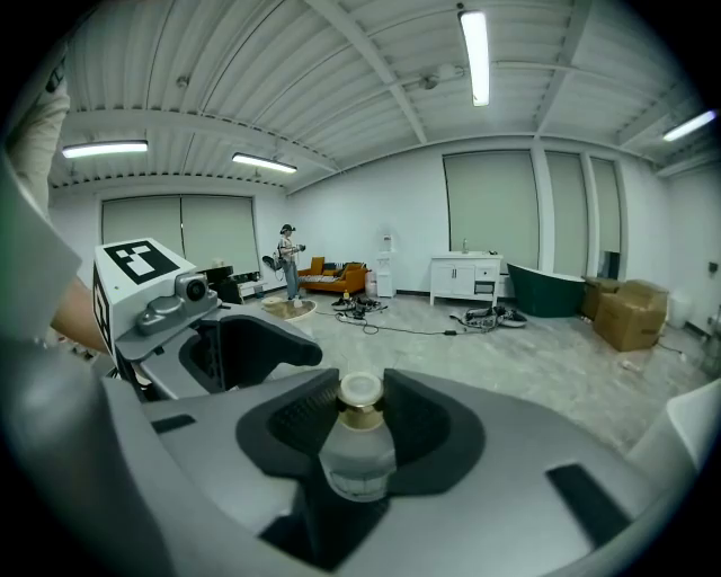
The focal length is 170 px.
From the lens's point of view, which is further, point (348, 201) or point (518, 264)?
point (348, 201)

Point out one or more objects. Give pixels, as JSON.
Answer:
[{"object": "bottle", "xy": [358, 456]}]

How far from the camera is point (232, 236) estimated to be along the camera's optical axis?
318.4 cm

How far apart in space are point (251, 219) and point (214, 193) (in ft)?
3.389

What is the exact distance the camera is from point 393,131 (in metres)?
1.986

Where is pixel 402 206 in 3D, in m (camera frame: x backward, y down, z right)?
(-2.679, -1.345, 0.690)

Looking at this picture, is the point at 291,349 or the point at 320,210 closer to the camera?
the point at 291,349

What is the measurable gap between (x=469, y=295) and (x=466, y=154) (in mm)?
2190

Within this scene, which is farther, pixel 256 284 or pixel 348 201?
pixel 256 284

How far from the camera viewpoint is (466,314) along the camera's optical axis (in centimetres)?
175.6

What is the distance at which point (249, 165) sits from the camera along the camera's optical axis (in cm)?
243.4

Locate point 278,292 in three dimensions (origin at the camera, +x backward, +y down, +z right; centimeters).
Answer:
(-383.7, 15.6, -200.7)

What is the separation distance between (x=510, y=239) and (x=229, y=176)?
525.8 centimetres

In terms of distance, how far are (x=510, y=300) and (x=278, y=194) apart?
5.355 meters

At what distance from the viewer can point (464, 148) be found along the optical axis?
194.9 centimetres

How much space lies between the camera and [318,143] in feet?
7.220

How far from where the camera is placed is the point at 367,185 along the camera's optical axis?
2.897 meters

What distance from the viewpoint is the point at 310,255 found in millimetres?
4001
